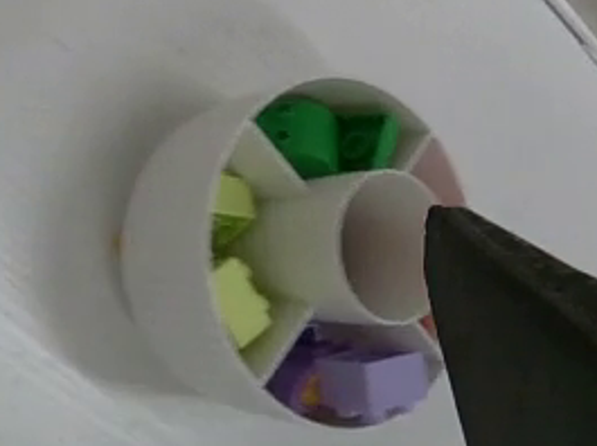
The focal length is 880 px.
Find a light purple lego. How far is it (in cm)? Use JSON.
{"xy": [368, 388], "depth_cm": 33.7}
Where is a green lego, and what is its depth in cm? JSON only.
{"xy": [368, 134], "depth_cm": 40.0}
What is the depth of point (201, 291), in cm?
33.3
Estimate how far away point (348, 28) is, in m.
0.513
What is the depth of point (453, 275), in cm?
13.4
